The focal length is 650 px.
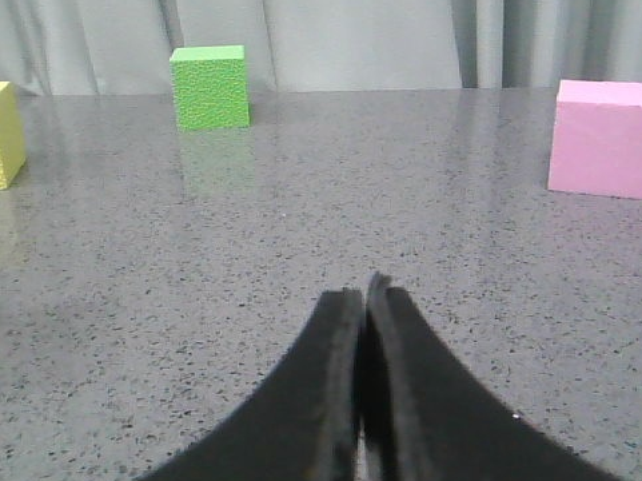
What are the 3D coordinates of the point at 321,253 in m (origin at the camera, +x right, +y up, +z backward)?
(0.000, -0.007, -0.352)

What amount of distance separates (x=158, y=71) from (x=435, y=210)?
403 mm

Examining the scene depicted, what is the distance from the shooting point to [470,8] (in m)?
0.659

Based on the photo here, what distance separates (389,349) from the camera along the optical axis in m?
0.097

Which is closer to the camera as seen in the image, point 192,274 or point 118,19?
point 192,274

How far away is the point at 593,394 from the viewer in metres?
0.243

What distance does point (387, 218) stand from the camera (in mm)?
389

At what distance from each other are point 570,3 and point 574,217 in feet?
1.249

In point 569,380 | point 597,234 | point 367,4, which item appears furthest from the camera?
point 367,4

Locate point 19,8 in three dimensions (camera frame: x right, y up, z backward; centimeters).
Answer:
(-30.7, 23.7, -67.6)

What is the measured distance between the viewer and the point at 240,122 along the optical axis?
567 mm

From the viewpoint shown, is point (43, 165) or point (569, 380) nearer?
point (569, 380)

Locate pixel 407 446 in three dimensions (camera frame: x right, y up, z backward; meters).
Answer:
(0.010, -0.022, -0.074)

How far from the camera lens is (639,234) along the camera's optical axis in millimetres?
355

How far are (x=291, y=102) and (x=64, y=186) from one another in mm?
257

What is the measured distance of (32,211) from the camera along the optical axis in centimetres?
42.2

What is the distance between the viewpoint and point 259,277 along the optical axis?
332mm

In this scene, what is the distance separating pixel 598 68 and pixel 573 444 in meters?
0.580

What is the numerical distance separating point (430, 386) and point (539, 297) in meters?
0.236

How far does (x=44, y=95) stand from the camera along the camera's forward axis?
27.84 inches

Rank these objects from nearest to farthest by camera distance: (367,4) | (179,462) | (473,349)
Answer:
(179,462) < (473,349) < (367,4)
